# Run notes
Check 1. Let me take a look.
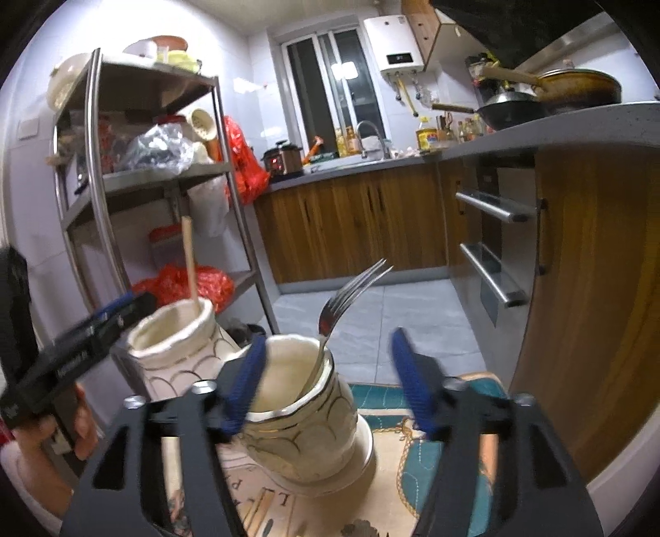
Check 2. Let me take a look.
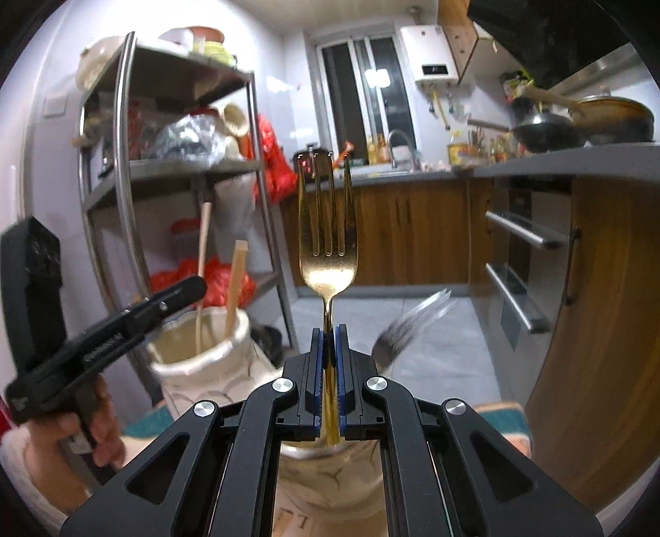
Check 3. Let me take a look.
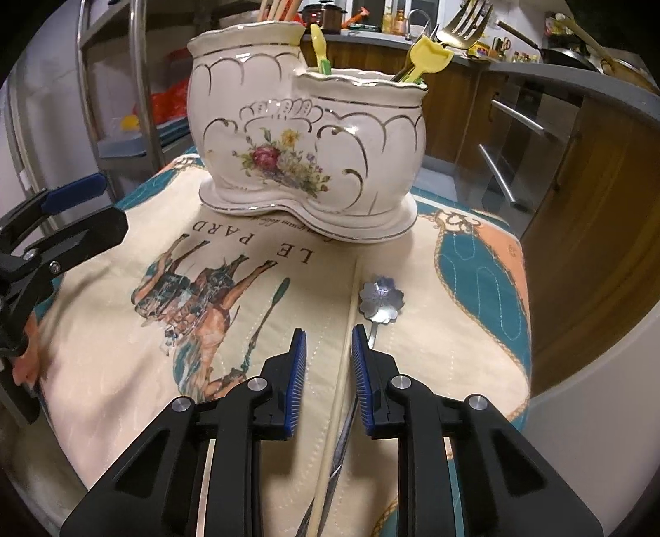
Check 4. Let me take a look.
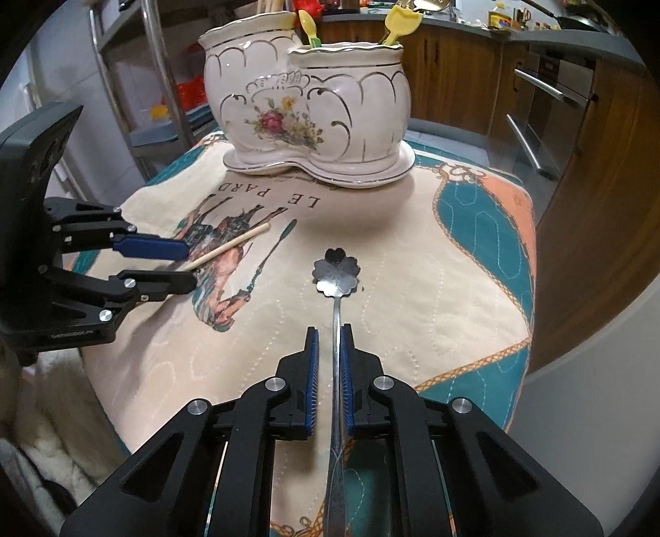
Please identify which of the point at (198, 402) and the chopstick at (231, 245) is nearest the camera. the point at (198, 402)
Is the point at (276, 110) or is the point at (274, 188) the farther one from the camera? the point at (274, 188)
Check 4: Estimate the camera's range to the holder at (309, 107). approximately 13.8 cm
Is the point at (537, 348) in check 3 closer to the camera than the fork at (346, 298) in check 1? no
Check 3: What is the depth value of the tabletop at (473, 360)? approximately 12.7 cm
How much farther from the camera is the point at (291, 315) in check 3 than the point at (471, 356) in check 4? 3.3 cm
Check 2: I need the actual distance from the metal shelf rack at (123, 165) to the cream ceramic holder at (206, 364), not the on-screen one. approximately 50.2 cm
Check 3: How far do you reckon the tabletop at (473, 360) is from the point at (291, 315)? approximately 11.2 cm
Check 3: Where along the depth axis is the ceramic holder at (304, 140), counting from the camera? approximately 12.6 cm
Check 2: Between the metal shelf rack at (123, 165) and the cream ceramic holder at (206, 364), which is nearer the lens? the cream ceramic holder
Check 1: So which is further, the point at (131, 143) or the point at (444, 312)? the point at (444, 312)
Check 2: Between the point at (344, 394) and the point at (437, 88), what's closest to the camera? the point at (344, 394)
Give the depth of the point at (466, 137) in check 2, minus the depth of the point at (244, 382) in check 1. 139.6 cm
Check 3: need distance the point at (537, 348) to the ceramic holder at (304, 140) approximately 49.5 cm
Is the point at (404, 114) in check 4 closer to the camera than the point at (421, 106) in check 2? yes
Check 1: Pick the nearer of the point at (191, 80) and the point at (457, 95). the point at (191, 80)
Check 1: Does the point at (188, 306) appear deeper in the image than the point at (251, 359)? yes
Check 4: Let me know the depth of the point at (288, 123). approximately 16.0 cm
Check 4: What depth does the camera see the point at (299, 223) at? approximately 18.3 cm
